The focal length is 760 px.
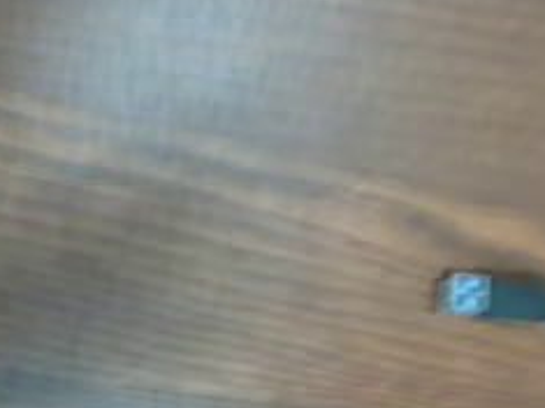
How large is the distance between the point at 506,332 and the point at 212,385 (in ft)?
0.332

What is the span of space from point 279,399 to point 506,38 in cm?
13.3

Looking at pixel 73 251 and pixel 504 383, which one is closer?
pixel 73 251

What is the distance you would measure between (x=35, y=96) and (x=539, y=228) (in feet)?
0.544

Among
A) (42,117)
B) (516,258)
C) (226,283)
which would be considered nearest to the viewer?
(42,117)

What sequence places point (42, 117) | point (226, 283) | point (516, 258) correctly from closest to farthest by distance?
1. point (42, 117)
2. point (226, 283)
3. point (516, 258)

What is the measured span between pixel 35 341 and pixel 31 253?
0.025 meters

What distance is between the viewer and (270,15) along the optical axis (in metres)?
0.210

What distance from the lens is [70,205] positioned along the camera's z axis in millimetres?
202

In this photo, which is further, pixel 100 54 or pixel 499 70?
pixel 499 70

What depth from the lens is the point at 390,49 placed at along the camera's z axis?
0.225m

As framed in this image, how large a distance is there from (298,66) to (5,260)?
0.097m

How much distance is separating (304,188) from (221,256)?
3.1cm

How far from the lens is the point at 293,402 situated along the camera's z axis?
0.776ft

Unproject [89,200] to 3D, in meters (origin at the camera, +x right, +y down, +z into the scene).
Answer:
(-0.050, -0.001, 0.204)

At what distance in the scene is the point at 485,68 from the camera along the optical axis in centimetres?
23.7

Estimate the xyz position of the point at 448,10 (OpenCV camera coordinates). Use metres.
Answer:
(0.054, -0.059, 0.229)

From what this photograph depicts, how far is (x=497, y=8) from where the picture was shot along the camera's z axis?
0.769 ft

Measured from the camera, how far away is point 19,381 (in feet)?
0.679

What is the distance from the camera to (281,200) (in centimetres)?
22.2

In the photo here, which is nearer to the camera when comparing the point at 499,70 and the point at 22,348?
the point at 22,348

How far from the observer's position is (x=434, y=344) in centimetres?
25.0

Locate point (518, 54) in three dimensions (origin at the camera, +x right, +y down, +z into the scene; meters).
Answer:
(0.078, -0.048, 0.240)
